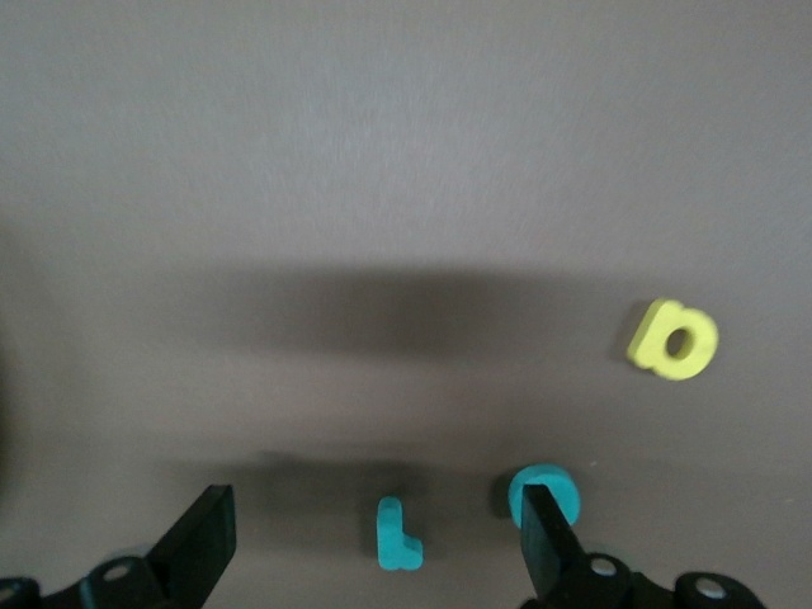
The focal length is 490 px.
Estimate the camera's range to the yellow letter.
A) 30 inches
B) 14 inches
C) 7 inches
C) 7 inches
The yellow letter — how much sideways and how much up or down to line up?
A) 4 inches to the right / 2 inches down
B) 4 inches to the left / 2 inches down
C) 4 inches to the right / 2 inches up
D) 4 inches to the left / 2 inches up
C) 4 inches to the right / 2 inches up
